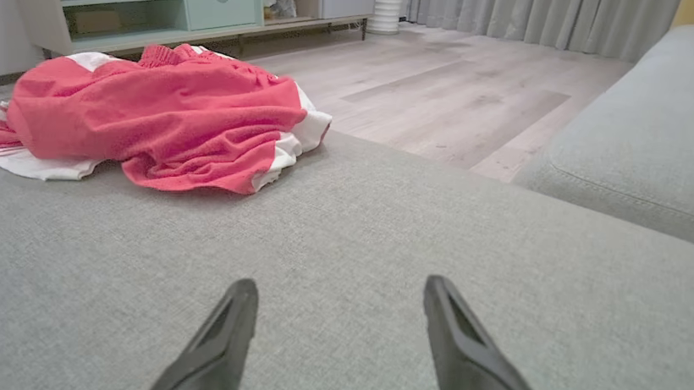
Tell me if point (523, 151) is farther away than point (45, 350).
Yes
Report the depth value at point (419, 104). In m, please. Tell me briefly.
1.879 metres.
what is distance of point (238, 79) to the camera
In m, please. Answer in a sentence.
It's roughly 0.403 metres from the lens.
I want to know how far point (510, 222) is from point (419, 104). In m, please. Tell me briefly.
Best guess: 1.645 metres.
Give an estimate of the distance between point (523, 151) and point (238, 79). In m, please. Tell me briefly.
Roughly 1.271 metres in a straight line.
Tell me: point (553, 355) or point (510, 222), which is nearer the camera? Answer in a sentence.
Point (553, 355) is nearer.
